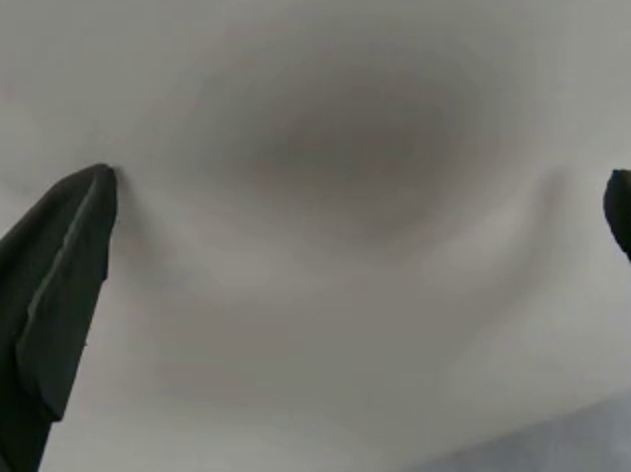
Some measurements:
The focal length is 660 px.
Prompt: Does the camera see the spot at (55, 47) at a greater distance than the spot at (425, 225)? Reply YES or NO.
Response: NO

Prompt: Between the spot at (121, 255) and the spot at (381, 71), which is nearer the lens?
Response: Closer: the spot at (381, 71)

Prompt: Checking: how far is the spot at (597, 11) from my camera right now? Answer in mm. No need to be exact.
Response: Approximately 141 millimeters.

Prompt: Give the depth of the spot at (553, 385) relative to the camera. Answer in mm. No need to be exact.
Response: Its depth is about 381 millimeters.

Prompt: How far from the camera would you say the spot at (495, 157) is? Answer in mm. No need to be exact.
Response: The spot at (495, 157) sits about 180 millimeters away.

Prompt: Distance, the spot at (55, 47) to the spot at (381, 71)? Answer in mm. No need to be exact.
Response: Around 67 millimeters, point to point.

